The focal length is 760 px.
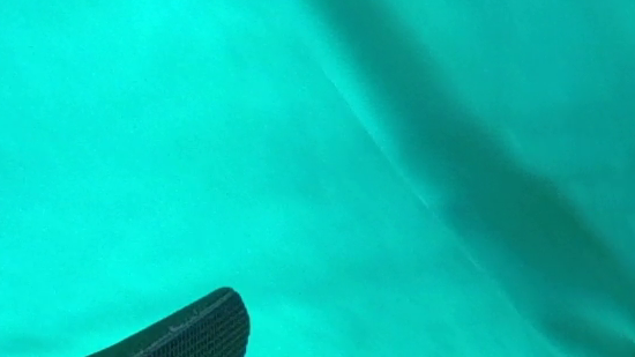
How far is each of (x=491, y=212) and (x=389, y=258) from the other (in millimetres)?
37

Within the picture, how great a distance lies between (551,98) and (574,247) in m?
0.04

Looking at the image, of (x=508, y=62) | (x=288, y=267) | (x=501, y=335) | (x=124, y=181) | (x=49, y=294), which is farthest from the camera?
(x=49, y=294)

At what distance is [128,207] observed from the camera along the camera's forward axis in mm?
267

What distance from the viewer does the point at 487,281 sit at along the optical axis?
0.681 feet

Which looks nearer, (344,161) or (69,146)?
(344,161)

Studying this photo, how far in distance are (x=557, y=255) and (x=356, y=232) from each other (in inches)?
2.38

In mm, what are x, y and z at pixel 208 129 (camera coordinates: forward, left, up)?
(238, 31, 14)

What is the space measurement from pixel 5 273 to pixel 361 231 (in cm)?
15.8

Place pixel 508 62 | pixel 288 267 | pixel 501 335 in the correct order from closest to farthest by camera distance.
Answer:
pixel 508 62 < pixel 501 335 < pixel 288 267

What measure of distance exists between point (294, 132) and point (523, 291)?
0.08 m

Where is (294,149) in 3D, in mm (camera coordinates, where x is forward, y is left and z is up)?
(225, 5, 8)

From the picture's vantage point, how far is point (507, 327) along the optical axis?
0.21 m

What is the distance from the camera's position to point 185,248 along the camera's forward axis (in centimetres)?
26.2

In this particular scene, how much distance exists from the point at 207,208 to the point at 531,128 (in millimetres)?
111

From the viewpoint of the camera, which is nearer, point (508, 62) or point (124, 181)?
point (508, 62)

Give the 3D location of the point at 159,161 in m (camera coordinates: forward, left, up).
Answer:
(0.253, 0.047, 0.005)

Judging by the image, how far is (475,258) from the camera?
20.7 centimetres

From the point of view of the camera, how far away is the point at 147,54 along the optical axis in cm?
24.0

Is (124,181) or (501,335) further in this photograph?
(124,181)

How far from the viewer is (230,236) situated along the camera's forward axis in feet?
0.82

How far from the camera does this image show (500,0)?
0.587 feet

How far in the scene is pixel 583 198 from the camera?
0.18 meters
